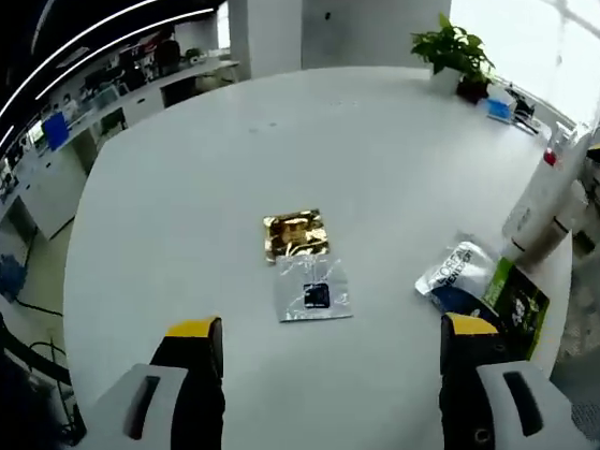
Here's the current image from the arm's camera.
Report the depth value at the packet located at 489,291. around 15.9 cm
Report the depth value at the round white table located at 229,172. around 32.3 cm
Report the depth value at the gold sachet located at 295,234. around 23.6 cm
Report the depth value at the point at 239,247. around 22.8 cm
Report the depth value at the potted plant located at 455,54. around 52.6 cm
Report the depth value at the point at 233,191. around 29.1 cm
